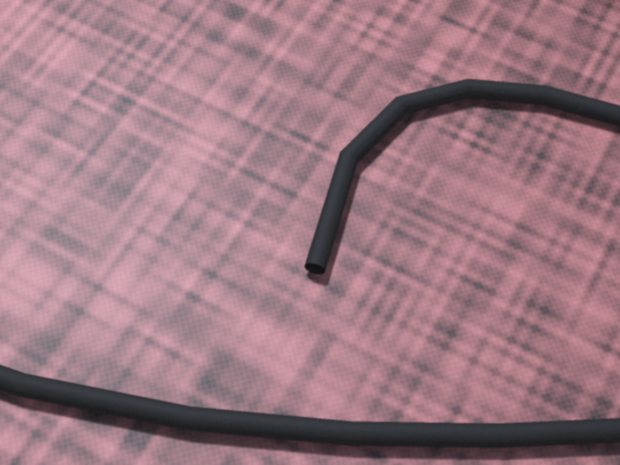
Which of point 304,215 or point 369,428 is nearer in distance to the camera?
point 369,428

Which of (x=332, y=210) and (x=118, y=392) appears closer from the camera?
(x=118, y=392)

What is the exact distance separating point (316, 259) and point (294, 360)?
2.9 cm

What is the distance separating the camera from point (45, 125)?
32.8 cm

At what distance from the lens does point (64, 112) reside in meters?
0.331

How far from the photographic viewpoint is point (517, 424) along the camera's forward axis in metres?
0.276

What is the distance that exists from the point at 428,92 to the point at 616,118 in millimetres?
58

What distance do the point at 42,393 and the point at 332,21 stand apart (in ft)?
0.504

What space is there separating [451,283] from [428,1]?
10.6 centimetres

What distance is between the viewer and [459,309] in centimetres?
29.9

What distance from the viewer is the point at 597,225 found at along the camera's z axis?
0.313 meters

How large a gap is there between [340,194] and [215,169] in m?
0.040

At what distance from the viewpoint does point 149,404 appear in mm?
277

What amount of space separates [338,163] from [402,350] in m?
0.060

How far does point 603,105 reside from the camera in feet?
1.072

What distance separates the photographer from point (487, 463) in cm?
27.7

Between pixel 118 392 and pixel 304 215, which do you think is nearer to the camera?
pixel 118 392

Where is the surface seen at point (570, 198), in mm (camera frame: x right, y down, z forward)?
(78, -10, 317)

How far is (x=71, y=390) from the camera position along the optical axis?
0.279 meters

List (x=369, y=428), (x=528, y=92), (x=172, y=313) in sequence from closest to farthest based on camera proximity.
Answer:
(x=369, y=428)
(x=172, y=313)
(x=528, y=92)

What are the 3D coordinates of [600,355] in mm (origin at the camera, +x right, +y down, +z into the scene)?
(80, 34, 292)

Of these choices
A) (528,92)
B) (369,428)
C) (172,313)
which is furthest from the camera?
(528,92)

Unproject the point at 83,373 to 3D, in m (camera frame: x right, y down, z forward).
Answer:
(-0.061, 0.038, 0.288)
